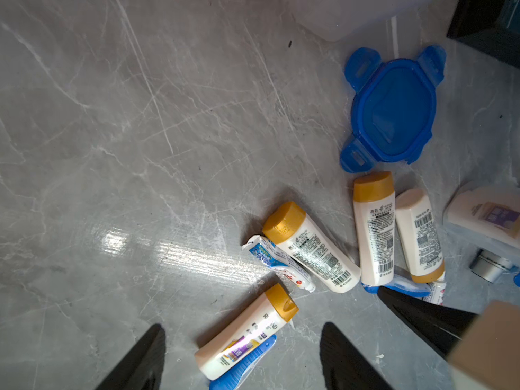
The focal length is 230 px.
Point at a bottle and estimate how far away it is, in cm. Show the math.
Location: (292, 230)
Edge pixels: (300, 263), (326, 236)
Apparent size = √((326 - 300)² + (263 - 236)²) = 37 px
Physical size ≈ 3.6 cm
Depth = focal length × physical size / apparent size = 230 × 3.6 / 37 = 22.4 cm
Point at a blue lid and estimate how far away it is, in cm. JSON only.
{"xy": [393, 108], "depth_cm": 21.8}
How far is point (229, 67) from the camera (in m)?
0.185
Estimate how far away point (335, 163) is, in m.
0.232
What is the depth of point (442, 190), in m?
0.276
